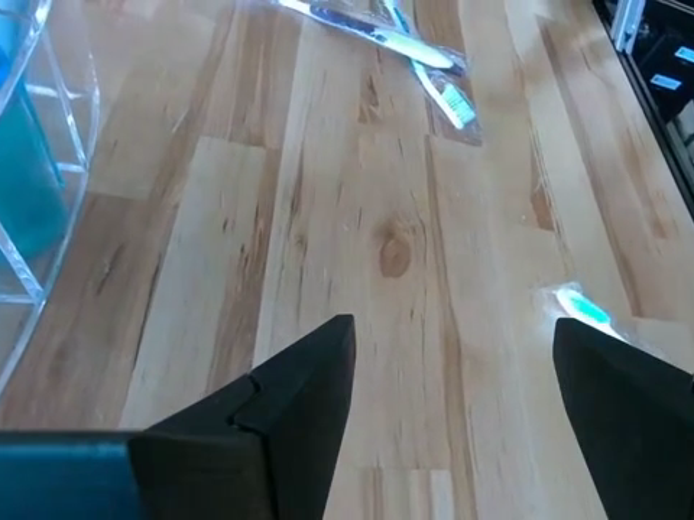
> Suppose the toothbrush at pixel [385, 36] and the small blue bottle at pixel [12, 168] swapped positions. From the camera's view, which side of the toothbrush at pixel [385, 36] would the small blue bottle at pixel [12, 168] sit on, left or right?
Right
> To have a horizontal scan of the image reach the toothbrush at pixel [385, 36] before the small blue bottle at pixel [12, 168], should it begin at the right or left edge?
Right
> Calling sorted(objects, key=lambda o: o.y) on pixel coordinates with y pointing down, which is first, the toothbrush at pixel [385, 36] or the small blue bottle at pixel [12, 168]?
The toothbrush
